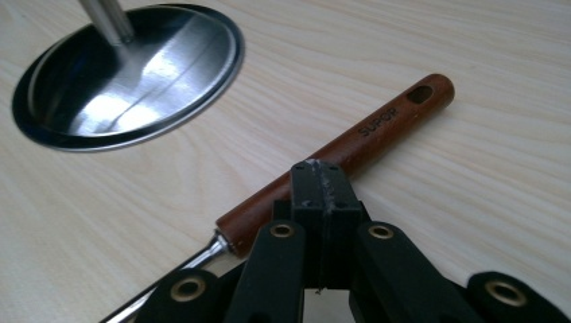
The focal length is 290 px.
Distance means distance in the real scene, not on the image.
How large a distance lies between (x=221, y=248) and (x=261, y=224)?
1.5cm

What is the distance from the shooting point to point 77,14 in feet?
0.795

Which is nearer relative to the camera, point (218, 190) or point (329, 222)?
point (329, 222)

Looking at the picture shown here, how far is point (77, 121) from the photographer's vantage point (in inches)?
6.49

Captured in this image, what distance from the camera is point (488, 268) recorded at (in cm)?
10.4

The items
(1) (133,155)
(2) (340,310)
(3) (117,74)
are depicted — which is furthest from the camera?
(3) (117,74)

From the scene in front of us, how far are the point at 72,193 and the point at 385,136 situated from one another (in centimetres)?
14.8

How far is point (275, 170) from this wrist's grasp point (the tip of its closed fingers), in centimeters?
2.8

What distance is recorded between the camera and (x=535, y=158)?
127 mm

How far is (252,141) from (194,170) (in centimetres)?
3.1

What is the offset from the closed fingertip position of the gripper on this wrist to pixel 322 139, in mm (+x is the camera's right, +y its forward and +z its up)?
(10, 32, 17)

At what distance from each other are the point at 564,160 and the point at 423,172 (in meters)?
0.060

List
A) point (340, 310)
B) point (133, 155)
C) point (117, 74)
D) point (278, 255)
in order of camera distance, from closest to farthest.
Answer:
1. point (278, 255)
2. point (340, 310)
3. point (133, 155)
4. point (117, 74)

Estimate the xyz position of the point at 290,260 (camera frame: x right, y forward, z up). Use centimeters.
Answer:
(0.1, 6.0, -2.0)

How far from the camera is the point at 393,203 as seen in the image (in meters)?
0.121

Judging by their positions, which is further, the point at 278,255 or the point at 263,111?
the point at 263,111

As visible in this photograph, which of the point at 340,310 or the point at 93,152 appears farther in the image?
the point at 93,152

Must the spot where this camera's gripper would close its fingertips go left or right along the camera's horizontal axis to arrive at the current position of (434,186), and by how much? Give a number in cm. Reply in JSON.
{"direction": "right", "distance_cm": 5.5}

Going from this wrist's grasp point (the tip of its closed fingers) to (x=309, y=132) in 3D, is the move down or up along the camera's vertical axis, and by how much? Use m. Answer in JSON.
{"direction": "up", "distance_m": 0.021}

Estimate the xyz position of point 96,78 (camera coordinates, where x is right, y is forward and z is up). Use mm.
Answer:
(-119, 184, 52)

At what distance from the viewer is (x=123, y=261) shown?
11.7cm

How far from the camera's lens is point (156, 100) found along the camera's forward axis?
0.170m

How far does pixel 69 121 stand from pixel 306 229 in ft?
0.530

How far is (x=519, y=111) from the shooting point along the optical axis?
143 mm

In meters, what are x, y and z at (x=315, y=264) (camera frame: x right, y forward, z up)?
(0.008, 0.077, -0.027)

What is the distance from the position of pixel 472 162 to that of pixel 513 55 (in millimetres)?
85

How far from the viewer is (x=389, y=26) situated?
0.192 meters
